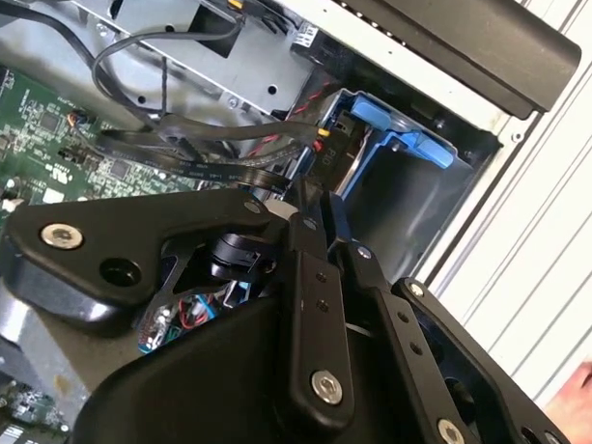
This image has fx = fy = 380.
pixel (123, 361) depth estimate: 66 millimeters
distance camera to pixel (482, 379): 91 millimeters
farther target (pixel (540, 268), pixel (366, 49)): pixel (540, 268)
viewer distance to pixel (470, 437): 67 millimeters
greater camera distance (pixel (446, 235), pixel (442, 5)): pixel (446, 235)
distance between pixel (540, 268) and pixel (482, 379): 305 millimeters
